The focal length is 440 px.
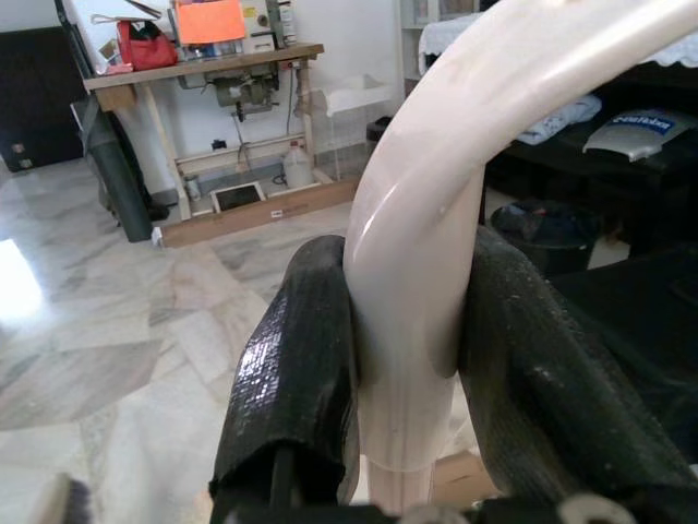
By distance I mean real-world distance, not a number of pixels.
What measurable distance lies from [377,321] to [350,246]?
13mm

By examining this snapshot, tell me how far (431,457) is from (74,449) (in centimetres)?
123.6

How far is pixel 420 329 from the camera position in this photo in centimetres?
7.1

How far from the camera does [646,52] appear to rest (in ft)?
0.29

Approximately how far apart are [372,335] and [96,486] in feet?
3.81

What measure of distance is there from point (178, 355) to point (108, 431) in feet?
0.90

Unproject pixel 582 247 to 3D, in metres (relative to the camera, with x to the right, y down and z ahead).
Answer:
(0.580, -0.022, 1.095)

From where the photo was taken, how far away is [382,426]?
0.09 m

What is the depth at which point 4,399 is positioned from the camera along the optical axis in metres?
1.23

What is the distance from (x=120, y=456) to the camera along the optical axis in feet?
3.36

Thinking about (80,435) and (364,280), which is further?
(80,435)

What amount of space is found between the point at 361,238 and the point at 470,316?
21 mm

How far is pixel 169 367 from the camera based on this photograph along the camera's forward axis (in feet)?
4.14

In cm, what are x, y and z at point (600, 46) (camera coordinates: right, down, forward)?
(4.7, -3.9, 8.2)

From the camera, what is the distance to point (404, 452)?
100mm

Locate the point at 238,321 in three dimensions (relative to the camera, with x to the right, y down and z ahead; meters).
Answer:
(-0.358, 0.210, 1.412)

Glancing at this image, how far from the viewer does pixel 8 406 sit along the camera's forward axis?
120.4 centimetres

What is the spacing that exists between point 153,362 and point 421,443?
4.437 ft

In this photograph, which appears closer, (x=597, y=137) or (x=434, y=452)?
(x=434, y=452)

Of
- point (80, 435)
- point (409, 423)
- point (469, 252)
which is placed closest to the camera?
point (469, 252)

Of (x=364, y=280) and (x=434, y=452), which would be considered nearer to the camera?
(x=364, y=280)

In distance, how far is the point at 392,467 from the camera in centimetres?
10.7

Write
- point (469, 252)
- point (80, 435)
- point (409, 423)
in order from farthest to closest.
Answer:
1. point (80, 435)
2. point (409, 423)
3. point (469, 252)
